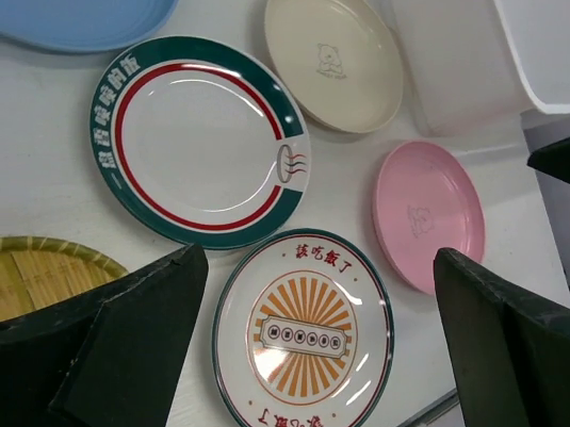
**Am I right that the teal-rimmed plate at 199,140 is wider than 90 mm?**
yes

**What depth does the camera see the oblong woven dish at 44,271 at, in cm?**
28.2 cm

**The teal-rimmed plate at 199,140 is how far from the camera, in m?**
0.382 m

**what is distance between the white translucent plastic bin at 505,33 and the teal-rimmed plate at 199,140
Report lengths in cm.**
32.9 cm

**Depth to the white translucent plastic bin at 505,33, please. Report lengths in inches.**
17.0 in

